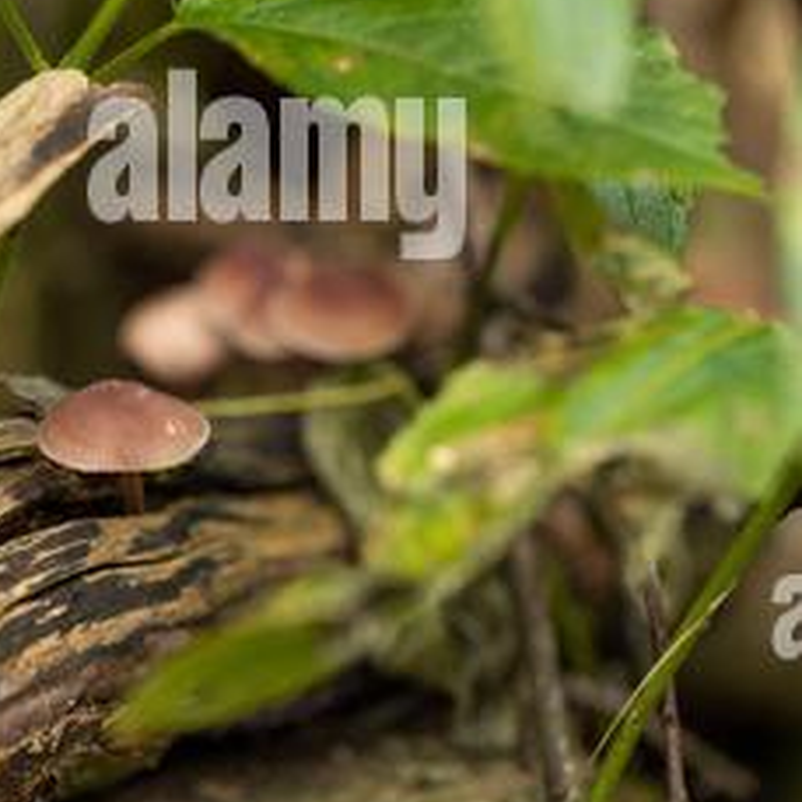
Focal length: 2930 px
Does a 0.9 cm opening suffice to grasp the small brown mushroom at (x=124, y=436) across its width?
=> No
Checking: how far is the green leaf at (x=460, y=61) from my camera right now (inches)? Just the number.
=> 12.4
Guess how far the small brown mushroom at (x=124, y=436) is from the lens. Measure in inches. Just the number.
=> 13.6
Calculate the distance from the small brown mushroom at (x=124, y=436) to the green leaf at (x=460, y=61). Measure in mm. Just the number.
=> 64
